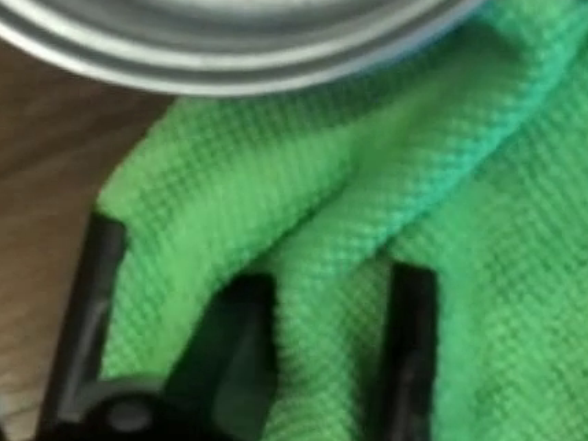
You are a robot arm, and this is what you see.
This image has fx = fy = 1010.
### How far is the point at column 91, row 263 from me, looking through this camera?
16.1 cm

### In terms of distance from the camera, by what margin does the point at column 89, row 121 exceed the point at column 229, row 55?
2.9 cm

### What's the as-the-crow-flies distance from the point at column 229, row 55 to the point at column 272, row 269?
3.6 cm

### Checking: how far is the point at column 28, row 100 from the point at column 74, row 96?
0.8 cm

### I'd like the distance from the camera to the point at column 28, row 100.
16.6 cm

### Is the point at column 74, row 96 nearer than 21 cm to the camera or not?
Yep

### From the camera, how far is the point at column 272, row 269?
15.6 cm

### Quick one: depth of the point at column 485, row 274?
15.3 cm

